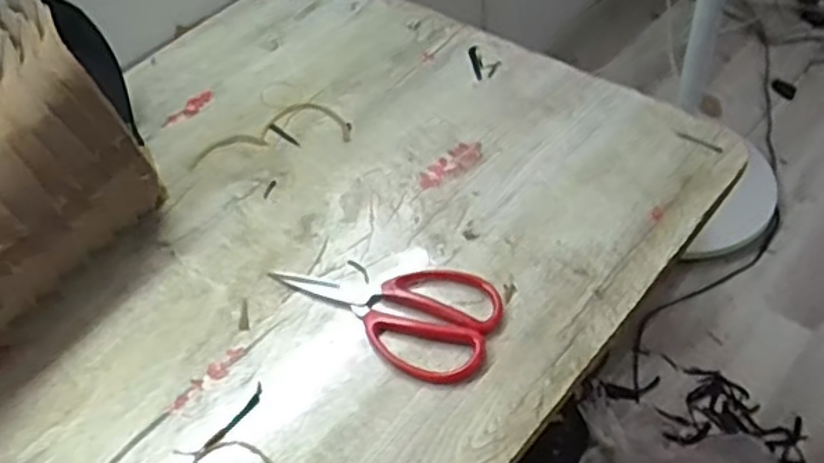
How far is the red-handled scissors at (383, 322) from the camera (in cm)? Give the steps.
Edge pixels: (268, 275), (500, 294)
True size across the line of sight ≈ 18.1 cm
Size in pixels = √((500 − 268)² + (294 − 275)²) = 233 px
Focal length ≈ 800 px
Distance = focal length × true size ÷ size in pixels = 800 × 18.1 ÷ 233 = 62.1 cm
